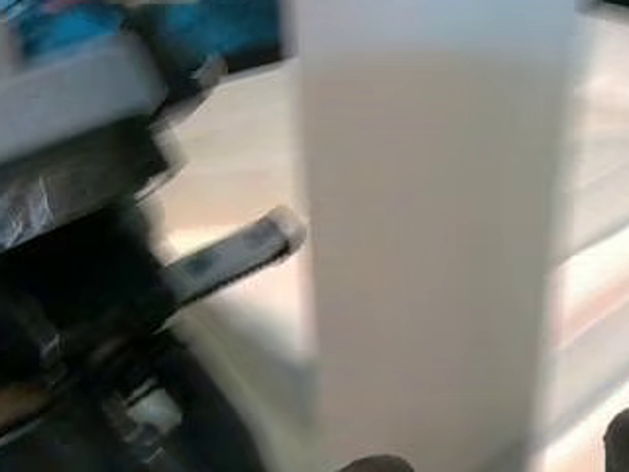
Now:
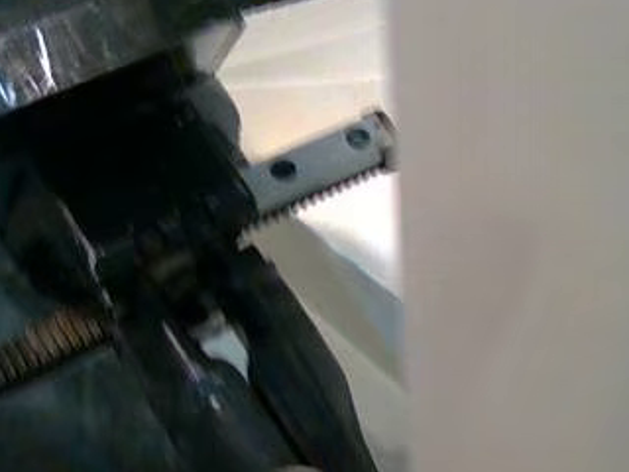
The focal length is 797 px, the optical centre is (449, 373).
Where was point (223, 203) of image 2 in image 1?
[147, 301]
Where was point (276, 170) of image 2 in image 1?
[190, 268]
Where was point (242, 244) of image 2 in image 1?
[159, 330]
